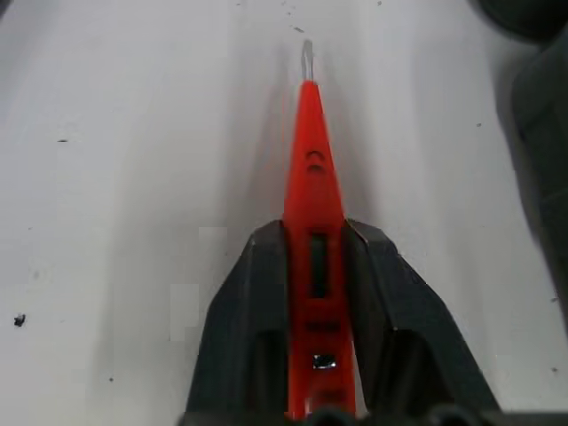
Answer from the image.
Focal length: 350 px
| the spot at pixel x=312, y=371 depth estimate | 8.0 cm |
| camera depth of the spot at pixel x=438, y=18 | 13.8 cm |
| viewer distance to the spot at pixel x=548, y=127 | 10.7 cm |
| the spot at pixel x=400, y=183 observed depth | 11.1 cm |
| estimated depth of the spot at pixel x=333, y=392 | 7.9 cm |
